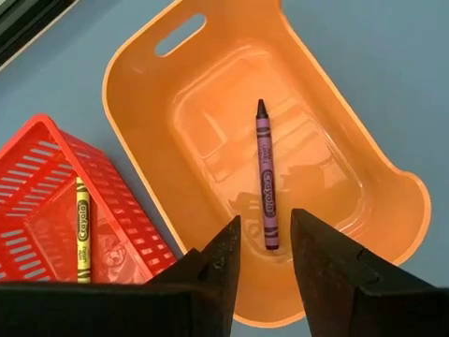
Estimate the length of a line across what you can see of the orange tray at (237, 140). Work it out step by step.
Physical size: about 10.5 cm
Opposite edges: (167, 227), (339, 92)
Apparent size = sqrt((339 - 167)^2 + (227 - 92)^2) = 219 px
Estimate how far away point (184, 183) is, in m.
0.182
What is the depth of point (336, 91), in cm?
14.7
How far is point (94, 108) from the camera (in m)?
0.229
